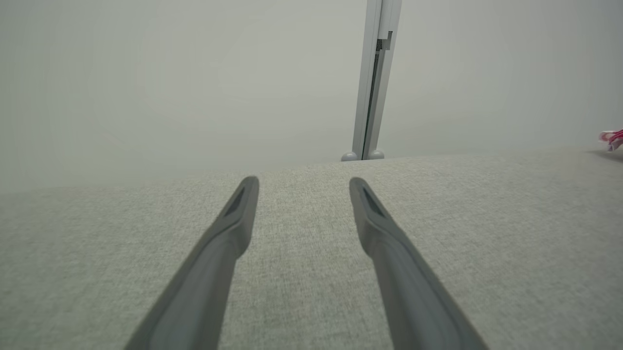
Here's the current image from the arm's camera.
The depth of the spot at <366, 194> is 9.5 cm.
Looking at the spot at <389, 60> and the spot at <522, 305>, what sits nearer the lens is the spot at <522, 305>.
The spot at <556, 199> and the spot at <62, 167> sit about 76.9 cm from each other.
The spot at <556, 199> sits 19.5 cm from the camera.
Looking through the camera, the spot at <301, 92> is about 48.6 cm away.
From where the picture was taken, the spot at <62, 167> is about 46.5 cm away.
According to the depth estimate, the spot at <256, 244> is 15.1 cm from the camera.
